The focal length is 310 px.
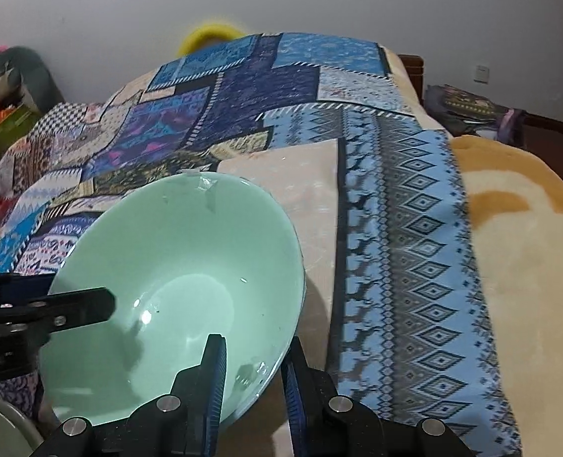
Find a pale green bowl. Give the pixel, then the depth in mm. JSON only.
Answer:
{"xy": [179, 250], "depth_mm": 175}

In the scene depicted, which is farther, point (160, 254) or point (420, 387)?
point (160, 254)

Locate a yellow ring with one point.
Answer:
(209, 34)

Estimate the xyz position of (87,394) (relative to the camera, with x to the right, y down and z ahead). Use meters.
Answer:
(-0.099, 0.083, 0.118)

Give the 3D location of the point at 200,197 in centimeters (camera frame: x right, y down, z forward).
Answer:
(-4.4, -1.8, 16.6)

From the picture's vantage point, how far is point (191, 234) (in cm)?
17.2

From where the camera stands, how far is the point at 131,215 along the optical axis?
0.17 metres

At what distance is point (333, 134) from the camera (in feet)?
1.06

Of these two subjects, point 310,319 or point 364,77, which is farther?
point 364,77

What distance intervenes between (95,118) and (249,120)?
1.636 ft

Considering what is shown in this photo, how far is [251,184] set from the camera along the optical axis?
0.15 m

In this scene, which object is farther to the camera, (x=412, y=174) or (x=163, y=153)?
(x=163, y=153)

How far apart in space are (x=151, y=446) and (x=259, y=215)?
0.361ft

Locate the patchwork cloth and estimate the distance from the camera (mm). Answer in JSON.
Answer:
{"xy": [398, 240], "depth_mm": 180}

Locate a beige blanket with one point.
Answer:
(532, 290)

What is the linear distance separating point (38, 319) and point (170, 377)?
2.92 inches

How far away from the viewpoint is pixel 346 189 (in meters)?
0.21

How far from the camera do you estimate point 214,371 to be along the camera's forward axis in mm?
89

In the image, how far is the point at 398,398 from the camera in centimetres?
11.7

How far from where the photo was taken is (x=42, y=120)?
72.5cm

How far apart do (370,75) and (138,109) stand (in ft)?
1.51
